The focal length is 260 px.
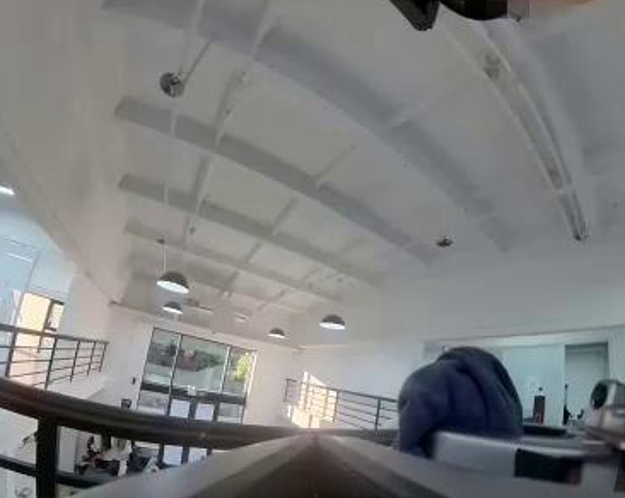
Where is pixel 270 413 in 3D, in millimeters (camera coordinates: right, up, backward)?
(-1204, -4488, -6149)

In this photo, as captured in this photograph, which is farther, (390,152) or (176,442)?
(390,152)

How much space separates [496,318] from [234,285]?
5.76m

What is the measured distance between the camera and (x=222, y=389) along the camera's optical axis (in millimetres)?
6216

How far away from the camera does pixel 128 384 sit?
5.32 meters

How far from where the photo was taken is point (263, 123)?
2823 millimetres

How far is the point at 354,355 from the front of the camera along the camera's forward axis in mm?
5653

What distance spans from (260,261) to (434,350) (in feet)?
13.48

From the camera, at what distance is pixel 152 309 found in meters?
6.24

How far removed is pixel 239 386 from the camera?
645.5 centimetres

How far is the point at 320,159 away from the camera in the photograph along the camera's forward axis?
10.422 ft

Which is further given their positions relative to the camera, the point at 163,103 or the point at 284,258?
the point at 284,258

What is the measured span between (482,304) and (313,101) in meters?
3.54

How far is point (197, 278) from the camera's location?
620.0 cm

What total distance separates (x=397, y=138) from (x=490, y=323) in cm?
288.6

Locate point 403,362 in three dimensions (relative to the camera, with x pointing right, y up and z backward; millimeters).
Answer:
(1828, -2176, -4599)

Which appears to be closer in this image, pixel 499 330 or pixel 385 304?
pixel 499 330

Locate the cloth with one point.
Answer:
[460, 391]
